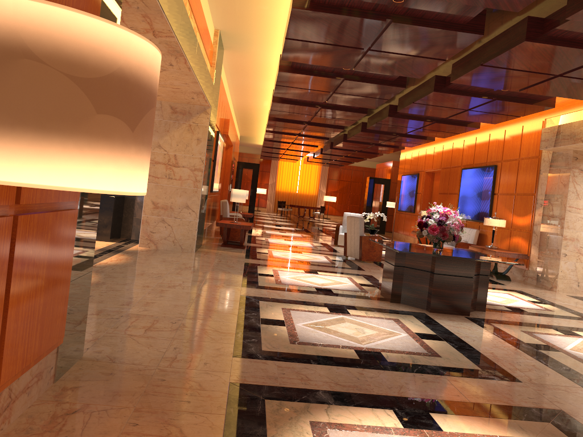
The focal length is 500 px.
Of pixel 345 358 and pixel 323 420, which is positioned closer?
pixel 323 420

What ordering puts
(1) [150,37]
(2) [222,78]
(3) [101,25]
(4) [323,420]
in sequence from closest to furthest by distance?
(3) [101,25], (4) [323,420], (1) [150,37], (2) [222,78]

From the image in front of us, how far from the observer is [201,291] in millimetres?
6042

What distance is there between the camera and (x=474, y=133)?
46.1 ft

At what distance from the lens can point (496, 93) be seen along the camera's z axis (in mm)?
8566

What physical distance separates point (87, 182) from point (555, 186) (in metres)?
10.9

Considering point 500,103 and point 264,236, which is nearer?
point 500,103

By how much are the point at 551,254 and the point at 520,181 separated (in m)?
2.02

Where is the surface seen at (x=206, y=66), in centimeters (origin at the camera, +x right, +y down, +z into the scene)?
(-134, -207, 791)

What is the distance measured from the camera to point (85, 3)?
2.69 m

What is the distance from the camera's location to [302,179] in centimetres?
3384

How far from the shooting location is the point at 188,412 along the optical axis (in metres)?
2.80

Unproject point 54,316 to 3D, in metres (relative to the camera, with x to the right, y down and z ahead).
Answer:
(-1.29, 0.65, 2.76)

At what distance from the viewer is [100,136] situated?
0.56 meters

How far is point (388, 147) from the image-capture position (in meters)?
17.3

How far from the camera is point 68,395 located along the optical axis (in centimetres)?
285

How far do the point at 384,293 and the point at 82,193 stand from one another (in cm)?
487

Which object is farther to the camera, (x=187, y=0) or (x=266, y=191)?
(x=266, y=191)

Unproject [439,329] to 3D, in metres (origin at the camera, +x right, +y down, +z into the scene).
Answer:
(1.61, 1.42, 5.49)

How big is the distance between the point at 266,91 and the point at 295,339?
1108 centimetres

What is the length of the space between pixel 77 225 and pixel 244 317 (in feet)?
7.78

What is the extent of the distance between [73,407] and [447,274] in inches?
189

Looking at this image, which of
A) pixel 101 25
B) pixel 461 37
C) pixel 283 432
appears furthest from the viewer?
pixel 461 37
